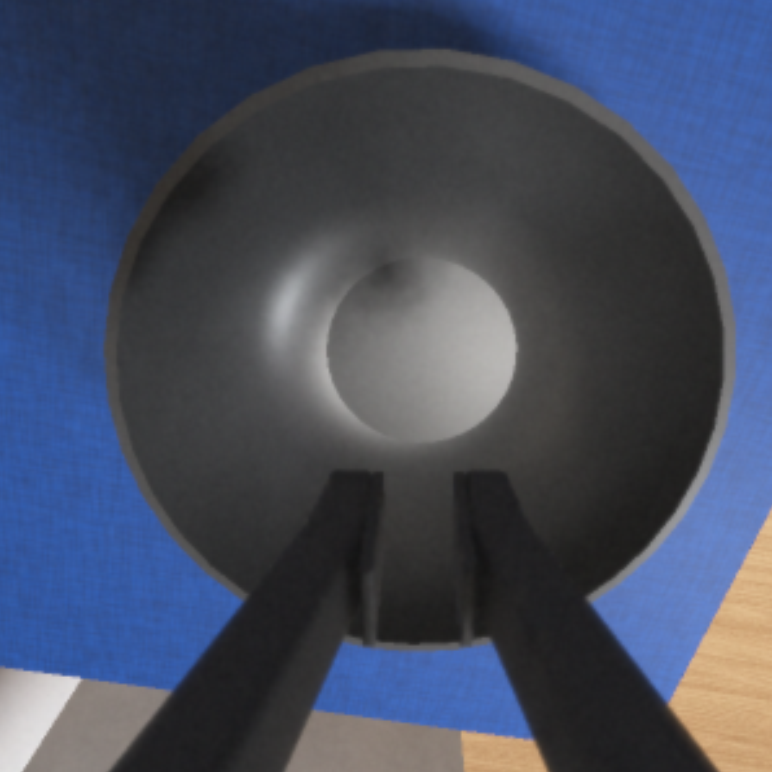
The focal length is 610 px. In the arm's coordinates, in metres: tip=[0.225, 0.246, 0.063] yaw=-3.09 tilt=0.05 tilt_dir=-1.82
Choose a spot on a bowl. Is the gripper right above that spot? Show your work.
Bowl: pixel (420, 325)
Spot straight below the gripper: (415, 366)
Error right in the picture ≈ 0.002 m
Error up in the picture ≈ 0.015 m
Picture right, in the arm's axes = (cos(yaw), sin(yaw)) = (cos(-3.09), sin(-3.09)) = (-0.999, -0.052)
Picture up, in the arm's axes = (-sin(yaw), cos(yaw)) = (0.052, -0.999)
Move = error right × picture right + error up × picture up = 0.002 × (-0.999, -0.052) + 0.015 × (0.052, -0.999) = (-0.001, -0.015) m
New position = tip + move = (0.225, 0.246) + (-0.001, -0.015) = (0.224, 0.231) m
Length of the move = √((-0.001)² + (-0.015)²) = 0.015 m
Lined up (within 0.02 m)? 0.015 < 0.02, so yes
